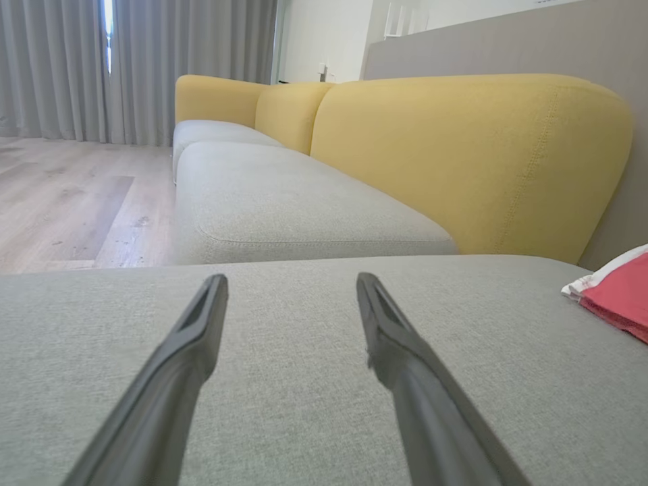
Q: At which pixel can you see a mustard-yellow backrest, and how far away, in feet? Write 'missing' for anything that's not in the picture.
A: (466, 155), 2.6 feet
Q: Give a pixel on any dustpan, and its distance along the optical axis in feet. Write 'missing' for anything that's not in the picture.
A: missing
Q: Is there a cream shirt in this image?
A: no
